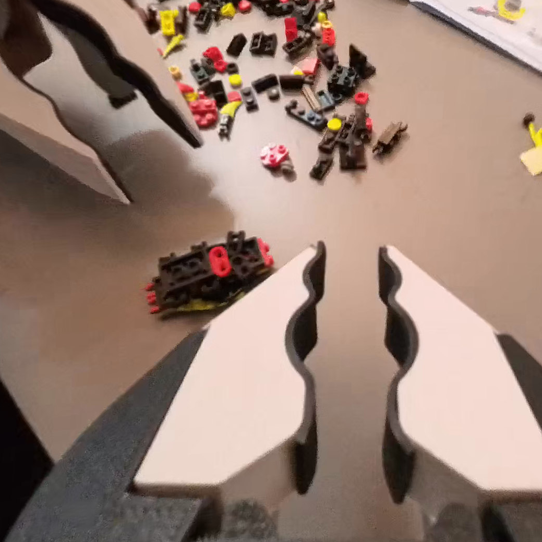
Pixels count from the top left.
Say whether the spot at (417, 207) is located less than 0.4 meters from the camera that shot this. yep
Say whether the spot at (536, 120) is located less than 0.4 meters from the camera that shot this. yep
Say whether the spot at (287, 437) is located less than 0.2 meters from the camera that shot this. yep
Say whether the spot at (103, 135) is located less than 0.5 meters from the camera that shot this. yep
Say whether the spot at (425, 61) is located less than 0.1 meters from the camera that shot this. nope
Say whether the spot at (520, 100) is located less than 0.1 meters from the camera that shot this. nope
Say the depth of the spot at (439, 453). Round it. The spot at (439, 453) sits 0.06 meters from the camera.
